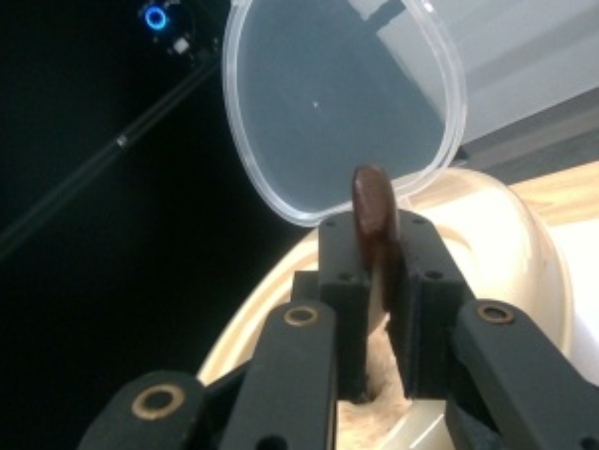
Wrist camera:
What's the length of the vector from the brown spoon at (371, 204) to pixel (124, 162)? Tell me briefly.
Straight line: 1.218 metres.
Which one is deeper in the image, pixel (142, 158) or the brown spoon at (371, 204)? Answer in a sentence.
Pixel (142, 158) is more distant.
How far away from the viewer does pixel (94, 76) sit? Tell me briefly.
Roughly 1.190 metres.
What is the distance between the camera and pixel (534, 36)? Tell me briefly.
Somewhere near 1.488 metres.
